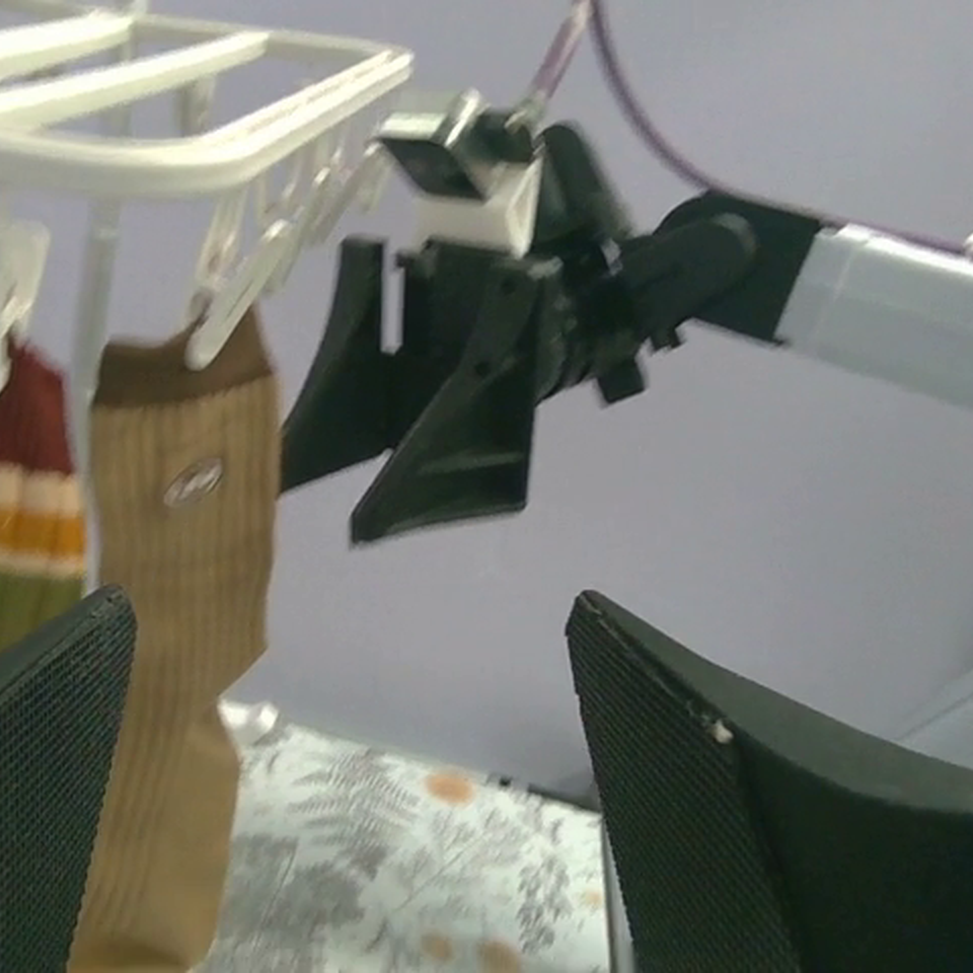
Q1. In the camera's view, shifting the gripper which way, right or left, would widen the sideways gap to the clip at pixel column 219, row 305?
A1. right

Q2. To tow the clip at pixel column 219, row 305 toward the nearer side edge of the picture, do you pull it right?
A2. no

